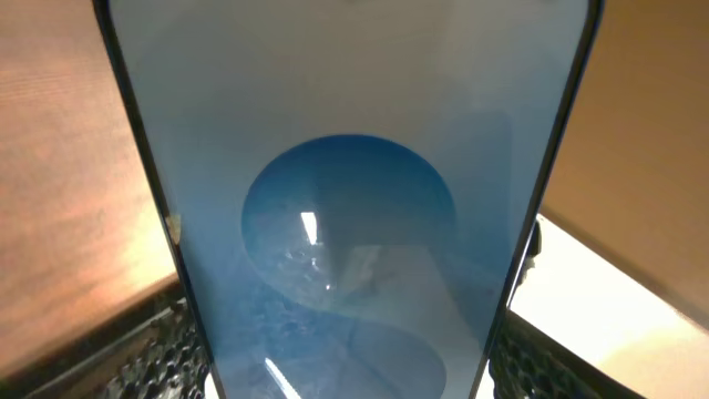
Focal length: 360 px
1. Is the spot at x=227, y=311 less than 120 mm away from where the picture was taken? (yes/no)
Yes.
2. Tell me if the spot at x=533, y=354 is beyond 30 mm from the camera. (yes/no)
Yes.
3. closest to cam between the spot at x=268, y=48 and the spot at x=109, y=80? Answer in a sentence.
Comparing how far the spot at x=268, y=48 and the spot at x=109, y=80 are from the camera, the nearer is the spot at x=268, y=48.
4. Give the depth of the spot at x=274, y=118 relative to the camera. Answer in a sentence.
Relative to the camera, the spot at x=274, y=118 sits at a depth of 67 mm.
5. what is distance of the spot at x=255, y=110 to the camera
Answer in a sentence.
Looking through the camera, the spot at x=255, y=110 is about 66 mm away.
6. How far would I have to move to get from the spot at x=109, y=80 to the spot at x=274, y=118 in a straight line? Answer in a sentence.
The distance separating the spot at x=109, y=80 and the spot at x=274, y=118 is roughly 217 mm.
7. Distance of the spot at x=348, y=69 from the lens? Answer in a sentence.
The distance from the camera to the spot at x=348, y=69 is 63 mm.
